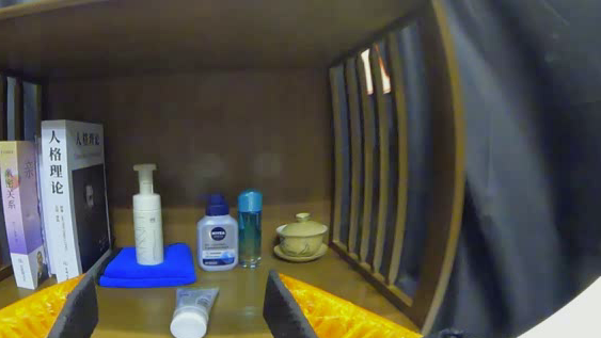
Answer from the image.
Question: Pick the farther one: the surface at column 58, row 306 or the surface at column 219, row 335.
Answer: The surface at column 219, row 335

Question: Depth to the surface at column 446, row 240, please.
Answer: ~304 millimeters

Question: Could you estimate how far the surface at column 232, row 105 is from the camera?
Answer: ~581 millimeters

